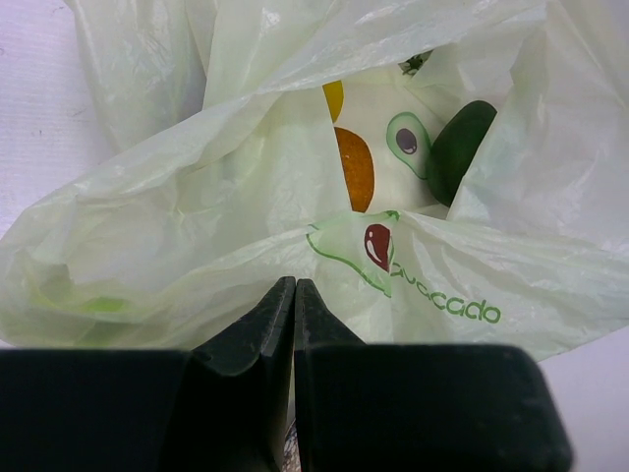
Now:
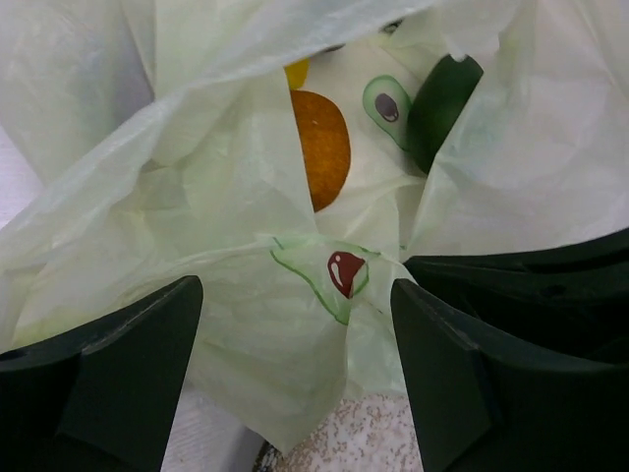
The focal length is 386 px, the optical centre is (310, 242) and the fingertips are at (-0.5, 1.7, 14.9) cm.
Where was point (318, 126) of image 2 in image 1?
[350, 159]
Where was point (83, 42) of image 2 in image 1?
[162, 60]
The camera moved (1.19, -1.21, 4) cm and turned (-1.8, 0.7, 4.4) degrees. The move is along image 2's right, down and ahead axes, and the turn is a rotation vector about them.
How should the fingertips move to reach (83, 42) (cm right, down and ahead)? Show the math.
In image 1: (162, 60)
Lens distortion: small
With the camera's turn undone = (162, 60) rotated by (1.8, -0.7, -4.4) degrees = (140, 56)
Shift in x = 140 - 83 = 57 px
Pixels from centre = 140 - 310 = -170 px
Depth = (focal length * move right - pixels from centre * move ahead) / shift = (386 * 1.19 - (-170) * 4) / 57 = (459.34 - (-680)) / 57 = 1139.34 / 57 = 20.0 cm
Right of the camera ~ -12.0 cm
Down from the camera ~ -10.5 cm
Offset = (right, down, depth) - fingertips = (-12.0, -10.5, 20.0) - (-0.5, 1.7, 14.9) = (-11.5, -12.2, 5.1) cm
If I closed now, would that point be between the fingertips? no
